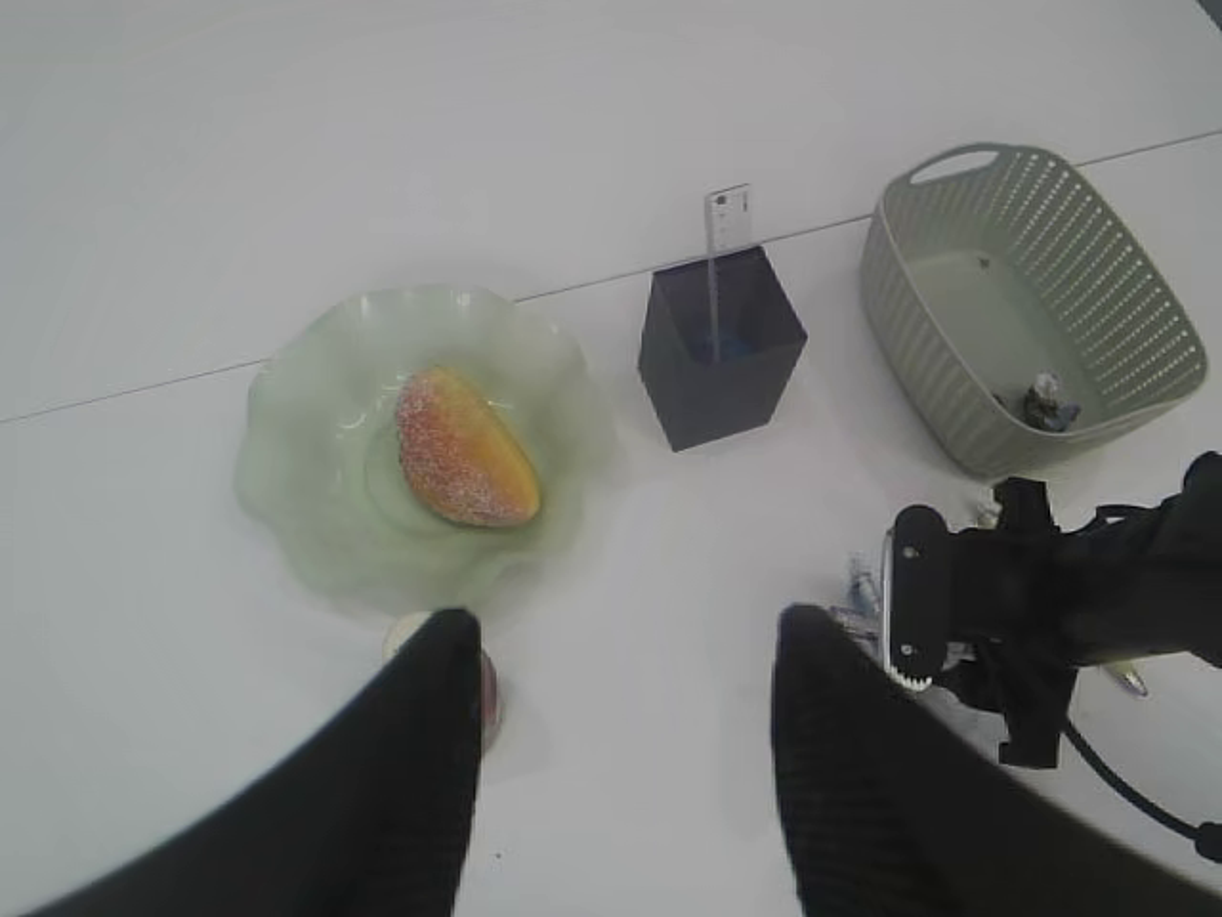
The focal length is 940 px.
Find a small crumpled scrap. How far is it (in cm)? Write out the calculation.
Location: (1047, 402)
Edges: (1028, 389), (1069, 423)
Size in the image = sqrt((1069 - 1028)^2 + (423 - 389)^2) = 53 px
Real size ≈ 3.5 cm
Distance = focal length * real size / size in the image = 940 * 3.5 / 53 = 62.1 cm
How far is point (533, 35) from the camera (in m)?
0.800
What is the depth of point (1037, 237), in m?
0.684
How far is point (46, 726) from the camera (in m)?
0.526
